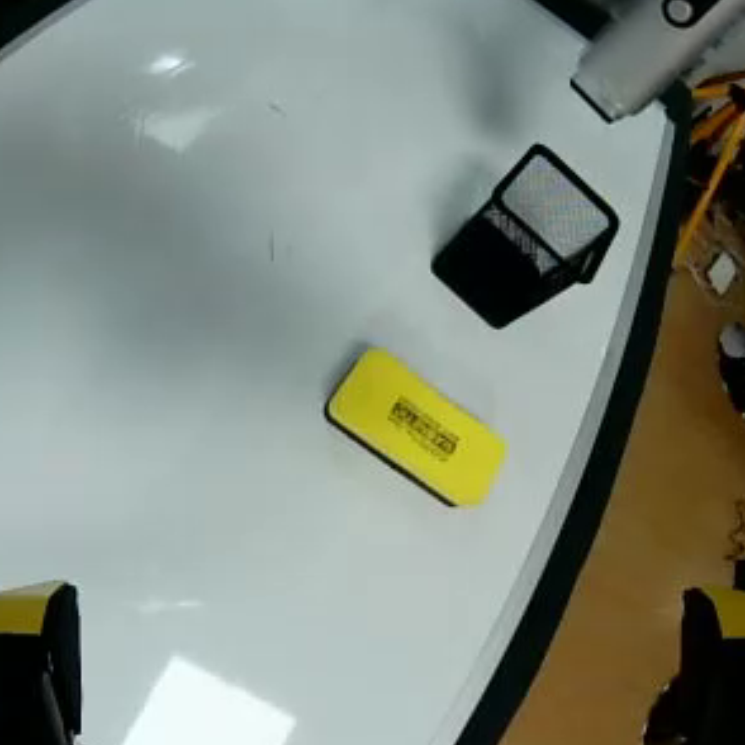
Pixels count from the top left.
- the yellow eraser @ column 381, row 404 longest dimension: 11.0 cm
- width (the yellow eraser @ column 381, row 404): 5.1 cm
- the yellow eraser @ column 381, row 404 depth: 31.0 cm
